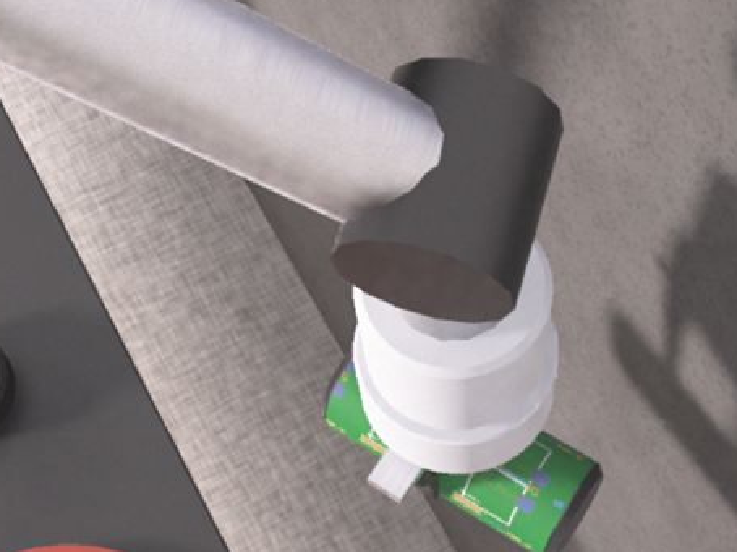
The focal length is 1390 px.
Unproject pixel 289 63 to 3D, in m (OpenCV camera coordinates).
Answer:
(-0.024, -0.063, 0.410)

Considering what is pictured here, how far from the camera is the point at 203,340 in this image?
165.0 centimetres

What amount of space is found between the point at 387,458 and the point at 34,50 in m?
0.281

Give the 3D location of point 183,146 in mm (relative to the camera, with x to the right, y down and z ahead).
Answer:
(-56, -40, 420)

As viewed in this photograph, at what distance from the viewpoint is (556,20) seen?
62.8 cm

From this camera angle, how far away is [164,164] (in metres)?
1.728

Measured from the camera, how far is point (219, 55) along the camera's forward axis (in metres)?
0.398

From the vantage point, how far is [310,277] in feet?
5.271

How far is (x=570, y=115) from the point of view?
0.665 meters

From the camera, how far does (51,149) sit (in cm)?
173.2

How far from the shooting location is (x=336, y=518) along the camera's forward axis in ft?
5.186

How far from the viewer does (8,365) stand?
3.115ft

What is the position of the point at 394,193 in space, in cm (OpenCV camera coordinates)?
(0.8, -2.6, 43.0)
